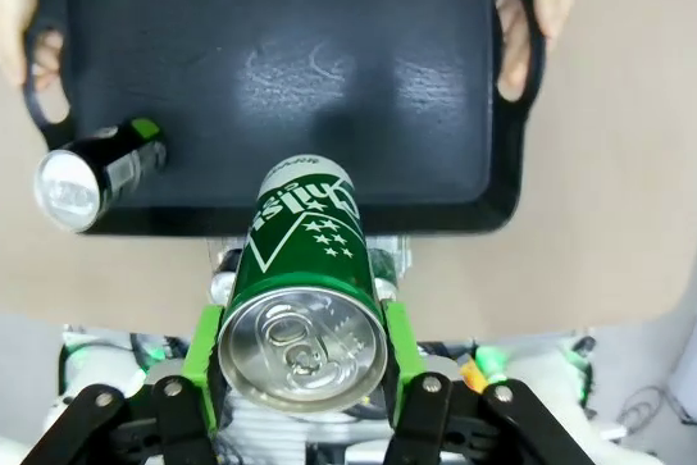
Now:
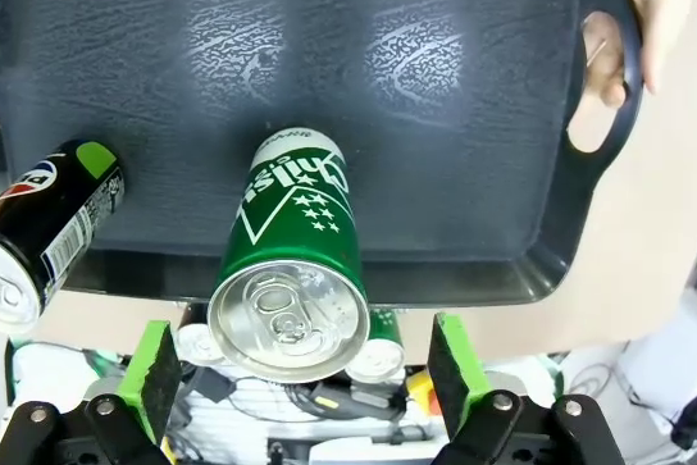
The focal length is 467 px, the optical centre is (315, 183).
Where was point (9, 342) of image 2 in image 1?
[64, 346]
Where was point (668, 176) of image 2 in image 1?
[651, 147]
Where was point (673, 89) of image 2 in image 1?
[640, 64]
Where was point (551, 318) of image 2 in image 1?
[557, 293]
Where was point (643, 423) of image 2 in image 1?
[695, 443]
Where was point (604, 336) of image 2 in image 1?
[615, 313]
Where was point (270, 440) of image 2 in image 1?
[308, 444]
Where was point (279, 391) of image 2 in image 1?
hidden
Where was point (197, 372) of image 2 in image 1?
hidden
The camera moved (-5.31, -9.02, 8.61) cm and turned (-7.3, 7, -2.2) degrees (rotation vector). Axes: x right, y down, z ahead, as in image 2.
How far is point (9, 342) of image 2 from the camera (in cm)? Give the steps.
Match in image 1: (64, 346)
Lens distortion: too large to triangulate
Estimated depth ≈ 74.1 cm
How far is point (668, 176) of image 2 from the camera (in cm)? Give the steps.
Match in image 1: (651, 147)
Lens distortion: too large to triangulate
Estimated depth ≈ 46.4 cm
